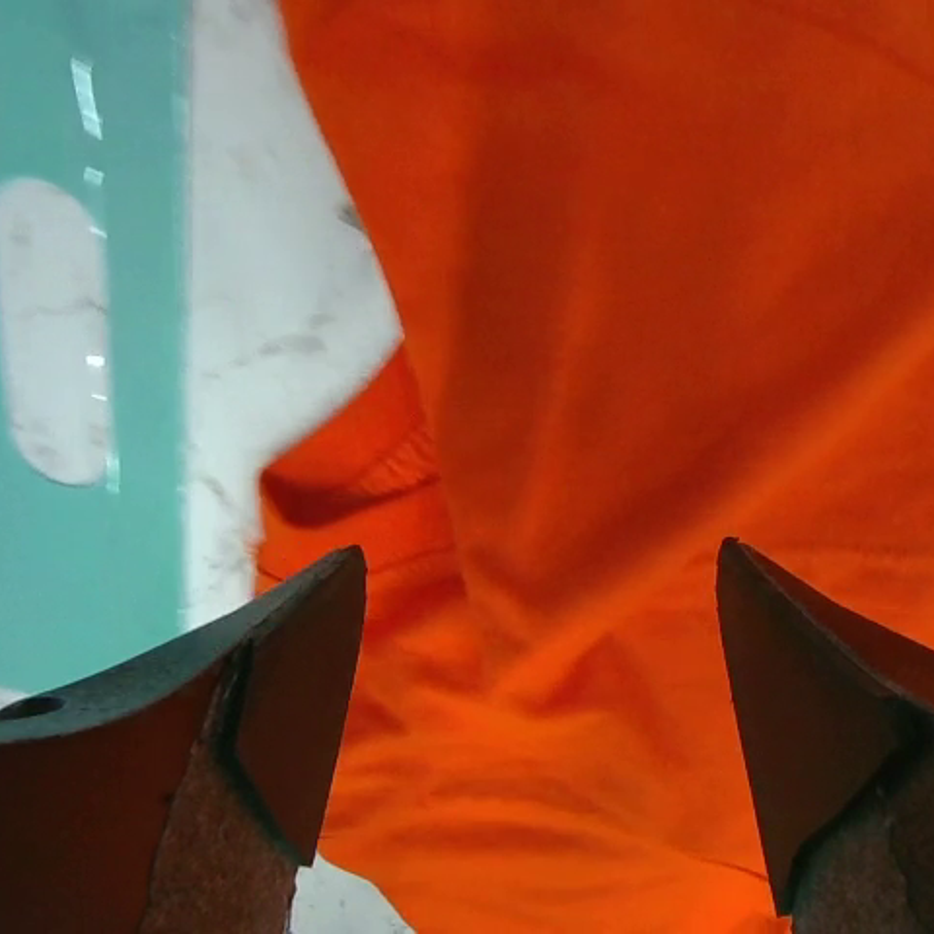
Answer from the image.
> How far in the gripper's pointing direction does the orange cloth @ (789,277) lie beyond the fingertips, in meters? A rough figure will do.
0.06 meters
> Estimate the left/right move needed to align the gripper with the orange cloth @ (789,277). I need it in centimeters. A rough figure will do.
6 centimeters right
